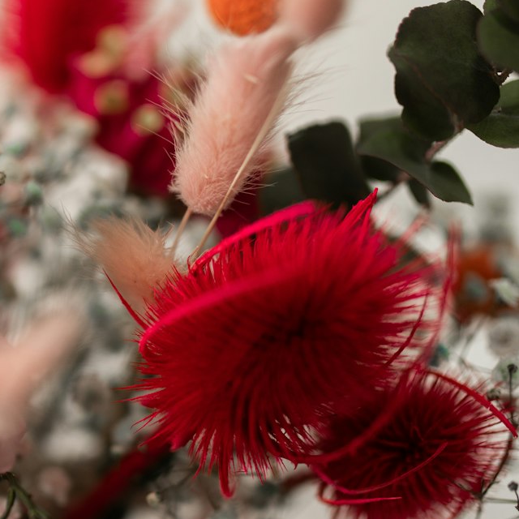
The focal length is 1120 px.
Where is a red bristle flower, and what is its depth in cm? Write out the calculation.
Location: (280, 336)
Opposite edges: (154, 422), (405, 256)
Apparent span = √((405 - 154)² + (422 - 256)²) = 301 px
True span ≈ 5.4 cm
Distance = focal length × true span / apparent span = 1120 × 5.4 / 301 = 20.1 cm
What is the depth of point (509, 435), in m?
0.24
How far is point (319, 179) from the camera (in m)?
0.26
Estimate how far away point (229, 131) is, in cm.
20.6
